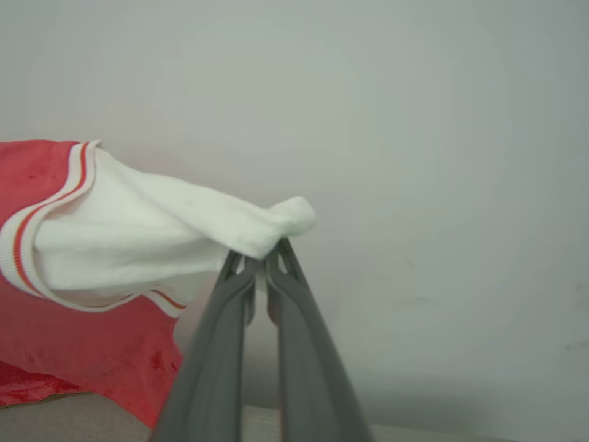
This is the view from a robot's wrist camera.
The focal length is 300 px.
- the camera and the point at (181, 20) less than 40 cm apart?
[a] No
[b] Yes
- [b] Yes
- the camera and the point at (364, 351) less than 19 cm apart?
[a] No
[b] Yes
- [a] No
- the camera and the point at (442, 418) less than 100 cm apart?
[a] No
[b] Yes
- [b] Yes
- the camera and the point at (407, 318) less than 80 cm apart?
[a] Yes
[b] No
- [a] Yes
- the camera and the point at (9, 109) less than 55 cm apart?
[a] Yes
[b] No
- [a] Yes
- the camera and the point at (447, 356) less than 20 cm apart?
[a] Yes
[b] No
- [b] No
